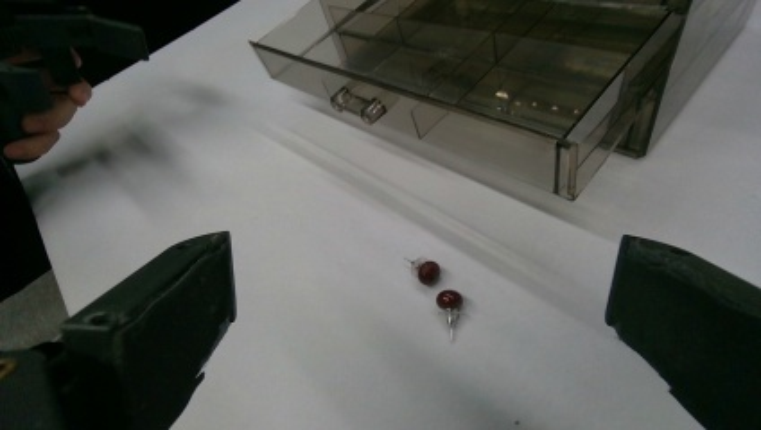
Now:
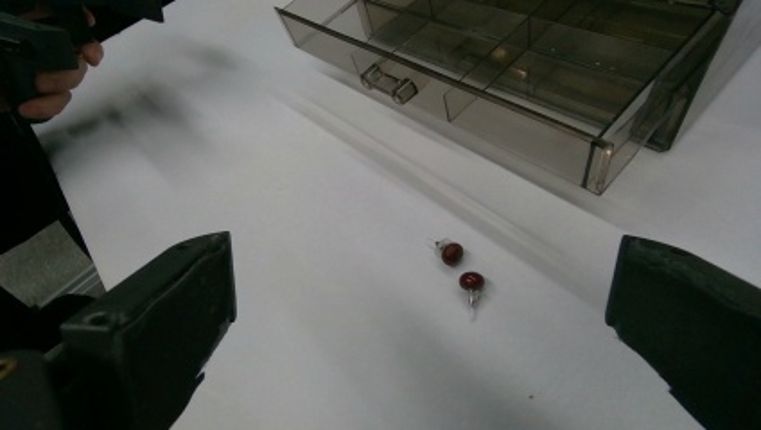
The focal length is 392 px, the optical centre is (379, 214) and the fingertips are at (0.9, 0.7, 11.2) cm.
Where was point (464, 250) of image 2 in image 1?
[441, 268]
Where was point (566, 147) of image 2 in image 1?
[537, 156]
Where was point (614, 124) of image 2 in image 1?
[579, 125]
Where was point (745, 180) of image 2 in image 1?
[725, 180]
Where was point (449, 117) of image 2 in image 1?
[419, 134]
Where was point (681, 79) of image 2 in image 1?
[647, 84]
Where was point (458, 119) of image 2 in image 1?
[429, 135]
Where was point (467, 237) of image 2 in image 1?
[444, 255]
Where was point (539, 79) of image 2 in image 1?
[511, 96]
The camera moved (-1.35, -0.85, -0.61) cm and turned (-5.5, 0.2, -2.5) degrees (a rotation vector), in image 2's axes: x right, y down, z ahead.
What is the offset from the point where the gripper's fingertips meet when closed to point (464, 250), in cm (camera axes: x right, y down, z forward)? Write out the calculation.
Match in image 1: (441, 268)
Lens distortion: small
Without the rotation = (441, 268) rotated by (5.5, -0.2, 2.5) degrees = (437, 233)
Parallax in x = 437 - 464 = -27 px
Pixels from centre = 437 - 379 = 58 px
Depth = (focal length × move right - pixels from centre × move ahead) / parallax = (392 × (-1.35) - 58 × (-0.61)) / (-27) = (-529.2 - (-35.38)) / (-27) = -493.82 / (-27) = 18.3 cm
Right of the camera = (x - centre x) × depth / focal length = (464 - 379) × 18.3 / 392 = 4.0 cm
Down from the camera = (y - centre y) × depth / focal length = (250 - 214) × 18.3 / 392 = 1.7 cm
From the fingertips = (right, down, depth) - fingertips = (4.0, 1.7, 18.3) - (0.9, 0.7, 11.2) = (3.1, 1.0, 7.1) cm
Between the fingers? no
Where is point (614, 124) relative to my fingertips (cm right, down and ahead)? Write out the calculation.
Match in image 1: (579, 125)
Lens distortion: small
Without the rotation = (579, 125) rotated by (5.5, -0.2, 2.5) degrees = (587, 94)
Parallax in y = 94 - 124 = -30 px
Pixels from centre = 94 - 214 = -120 px
Depth = (focal length × move down - pixels from centre × move ahead) / parallax = (392 × (-0.85) - (-120) × (-0.61)) / (-30) = (-333.2 - 73.2) / (-30) = -406.4 / (-30) = 13.5 cm
Right of the camera = (x - centre x) × depth / focal length = (614 - 379) × 13.5 / 392 = 8.1 cm
Down from the camera = (y - centre y) × depth / focal length = (124 - 214) × 13.5 / 392 = -3.1 cm
From the fingertips = (right, down, depth) - fingertips = (8.1, -3.1, 13.5) - (0.9, 0.7, 11.2) = (7.2, -3.8, 2.3) cm
Between the fingers? no
